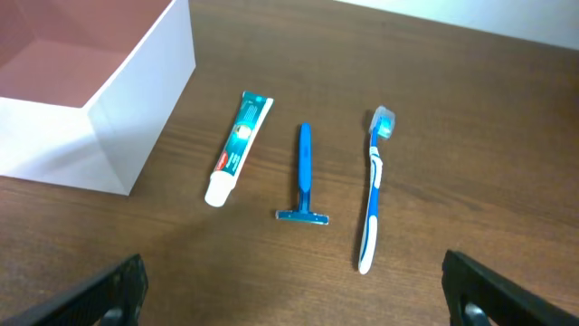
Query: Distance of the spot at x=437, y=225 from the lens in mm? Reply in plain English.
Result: Measured from the camera, the spot at x=437, y=225 is 260 mm away.
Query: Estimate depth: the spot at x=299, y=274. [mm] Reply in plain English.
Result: From where the picture was taken, the spot at x=299, y=274 is about 217 mm away.
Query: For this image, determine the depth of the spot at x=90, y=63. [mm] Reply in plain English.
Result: From the viewpoint of this photo, the spot at x=90, y=63 is 336 mm away.
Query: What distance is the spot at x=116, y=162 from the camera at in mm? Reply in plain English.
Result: The camera is separated from the spot at x=116, y=162 by 211 mm.
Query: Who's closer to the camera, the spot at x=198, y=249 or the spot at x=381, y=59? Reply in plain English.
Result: Between the spot at x=198, y=249 and the spot at x=381, y=59, the one more in the foreground is the spot at x=198, y=249.
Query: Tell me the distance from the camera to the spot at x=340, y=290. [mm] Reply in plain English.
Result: The camera depth at the spot at x=340, y=290 is 214 mm.
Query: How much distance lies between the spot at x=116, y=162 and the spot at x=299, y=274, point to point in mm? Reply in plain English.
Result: The real-world distance between the spot at x=116, y=162 and the spot at x=299, y=274 is approximately 157 mm.
